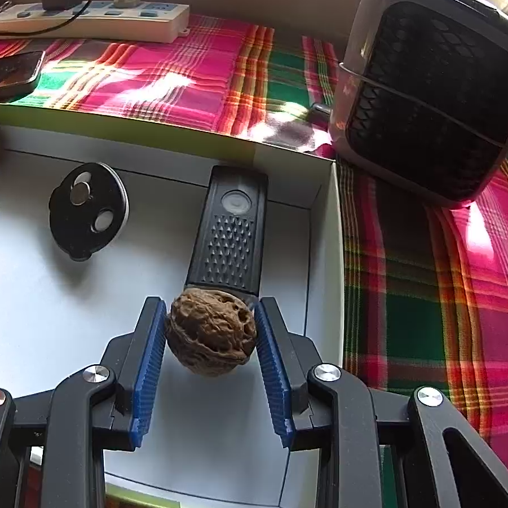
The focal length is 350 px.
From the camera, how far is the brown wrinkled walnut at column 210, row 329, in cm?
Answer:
10.3 centimeters
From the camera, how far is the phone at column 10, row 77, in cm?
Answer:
24.0 centimeters
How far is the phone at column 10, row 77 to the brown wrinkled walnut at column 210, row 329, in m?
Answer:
0.264 meters
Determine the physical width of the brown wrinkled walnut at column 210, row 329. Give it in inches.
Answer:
1.2 inches
